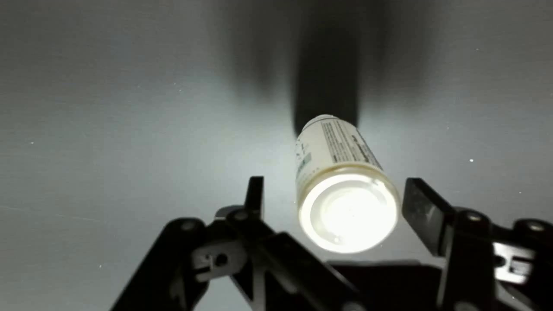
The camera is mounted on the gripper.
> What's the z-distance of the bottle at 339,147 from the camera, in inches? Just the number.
6.7
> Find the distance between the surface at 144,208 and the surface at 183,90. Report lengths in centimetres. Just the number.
11.5
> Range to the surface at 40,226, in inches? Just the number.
11.5
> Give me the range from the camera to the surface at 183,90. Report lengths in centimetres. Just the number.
23.9
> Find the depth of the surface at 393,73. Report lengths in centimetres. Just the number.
23.1
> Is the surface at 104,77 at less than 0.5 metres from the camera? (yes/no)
yes
